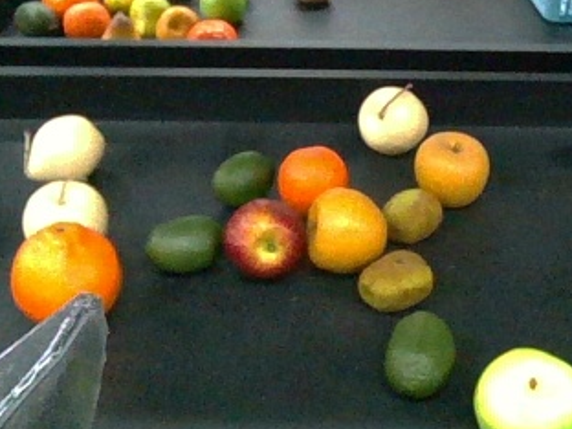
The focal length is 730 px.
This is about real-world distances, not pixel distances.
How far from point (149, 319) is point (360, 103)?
43.1 centimetres

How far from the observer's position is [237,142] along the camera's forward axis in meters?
0.953

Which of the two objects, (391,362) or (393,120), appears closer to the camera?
(391,362)

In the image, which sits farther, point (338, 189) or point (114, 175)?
point (114, 175)

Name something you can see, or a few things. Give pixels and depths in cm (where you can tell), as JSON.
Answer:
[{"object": "shelf", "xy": [303, 87]}, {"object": "green-yellow apple", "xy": [530, 406], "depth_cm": 52.6}]

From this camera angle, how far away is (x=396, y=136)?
2.920ft

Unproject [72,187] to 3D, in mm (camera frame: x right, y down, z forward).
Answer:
(-218, -28, 766)

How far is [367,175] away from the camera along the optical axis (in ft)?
2.893

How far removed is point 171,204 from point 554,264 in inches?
16.68

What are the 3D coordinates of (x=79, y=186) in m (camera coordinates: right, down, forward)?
(-0.212, -0.030, 0.771)

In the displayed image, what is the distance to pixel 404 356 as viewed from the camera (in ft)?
1.956

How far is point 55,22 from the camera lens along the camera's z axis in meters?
1.247

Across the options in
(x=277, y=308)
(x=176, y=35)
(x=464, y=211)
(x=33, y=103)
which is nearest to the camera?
(x=277, y=308)

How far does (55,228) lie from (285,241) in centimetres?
20.9

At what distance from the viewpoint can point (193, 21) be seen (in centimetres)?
119.0

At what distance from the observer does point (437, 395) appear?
60.8cm

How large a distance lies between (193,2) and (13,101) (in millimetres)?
499

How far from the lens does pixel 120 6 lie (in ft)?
4.331
